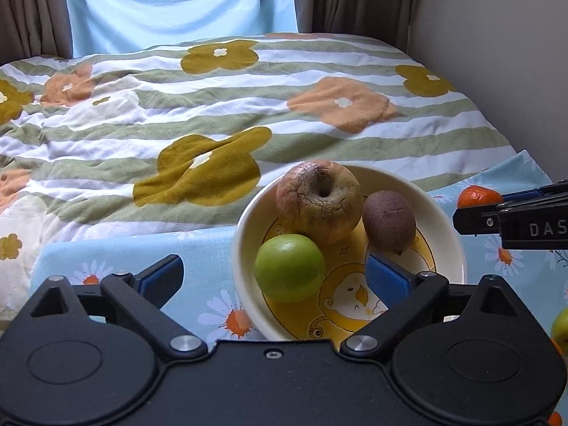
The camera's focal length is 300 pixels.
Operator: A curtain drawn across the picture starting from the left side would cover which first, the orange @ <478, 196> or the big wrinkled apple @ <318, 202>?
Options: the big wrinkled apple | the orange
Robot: the big wrinkled apple
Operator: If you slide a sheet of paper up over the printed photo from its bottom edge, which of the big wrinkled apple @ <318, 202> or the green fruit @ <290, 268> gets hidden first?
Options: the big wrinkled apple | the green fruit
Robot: the green fruit
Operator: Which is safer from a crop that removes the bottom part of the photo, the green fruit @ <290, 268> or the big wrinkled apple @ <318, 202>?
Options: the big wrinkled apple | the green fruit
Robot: the big wrinkled apple
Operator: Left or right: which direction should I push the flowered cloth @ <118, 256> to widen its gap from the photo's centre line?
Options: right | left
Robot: left
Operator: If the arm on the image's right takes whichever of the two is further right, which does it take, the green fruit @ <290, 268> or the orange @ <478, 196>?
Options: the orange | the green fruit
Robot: the orange
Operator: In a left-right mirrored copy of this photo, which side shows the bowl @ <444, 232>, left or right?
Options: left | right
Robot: left
